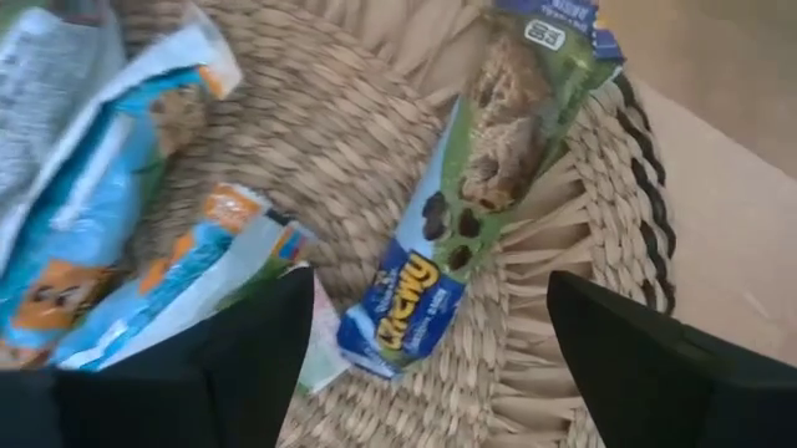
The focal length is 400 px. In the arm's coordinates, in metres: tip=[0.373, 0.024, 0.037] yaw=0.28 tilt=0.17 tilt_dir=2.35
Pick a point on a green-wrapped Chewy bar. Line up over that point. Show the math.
Green-wrapped Chewy bar: at (480, 204)
Going straight down, the gripper lands at: (436, 267)
Offset right in the picture ≈ 0.013 m
Offset up in the picture ≈ 0.021 m
Picture right, in the arm's axes = (cos(yaw), sin(yaw)) = (cos(0.28), sin(0.28)) = (0.961, 0.276)
Picture up, in the arm's axes = (-sin(yaw), cos(yaw)) = (-0.276, 0.961)
Move = offset right × picture right + offset up × picture up = 0.013 × (0.961, 0.276) + 0.021 × (-0.276, 0.961) = (0.007, 0.024) m
New position = tip + move = (0.373, 0.024) + (0.007, 0.024) = (0.380, 0.048) m
Distance to move = √(0.007² + 0.024²) = 0.025 m
Lined up already (within 0.02 m)? 0.025 ≥ 0.02, so no
